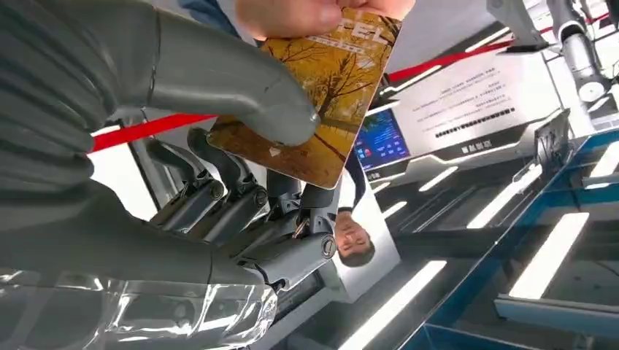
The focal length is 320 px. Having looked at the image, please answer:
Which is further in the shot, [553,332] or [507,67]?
[507,67]

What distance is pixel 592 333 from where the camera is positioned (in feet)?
6.266

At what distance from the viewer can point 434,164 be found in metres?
5.891

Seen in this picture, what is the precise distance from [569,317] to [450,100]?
4654 millimetres

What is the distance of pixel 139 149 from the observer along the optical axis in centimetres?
293.1

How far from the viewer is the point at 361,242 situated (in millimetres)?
1479

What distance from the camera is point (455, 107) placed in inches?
230.60

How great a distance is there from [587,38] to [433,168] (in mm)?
4654

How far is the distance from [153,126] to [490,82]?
6223 mm

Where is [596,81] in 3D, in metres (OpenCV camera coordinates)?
(1.278, -0.430, 1.399)

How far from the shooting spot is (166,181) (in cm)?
300.7

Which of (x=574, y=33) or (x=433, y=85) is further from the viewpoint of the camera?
(x=433, y=85)

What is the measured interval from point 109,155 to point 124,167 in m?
0.157

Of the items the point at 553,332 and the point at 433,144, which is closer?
the point at 553,332

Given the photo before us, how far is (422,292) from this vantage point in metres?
2.884

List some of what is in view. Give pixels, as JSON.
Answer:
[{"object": "card", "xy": [322, 95]}]

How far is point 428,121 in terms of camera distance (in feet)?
19.602

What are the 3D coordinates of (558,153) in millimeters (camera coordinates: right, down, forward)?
(3193, -306, 4026)
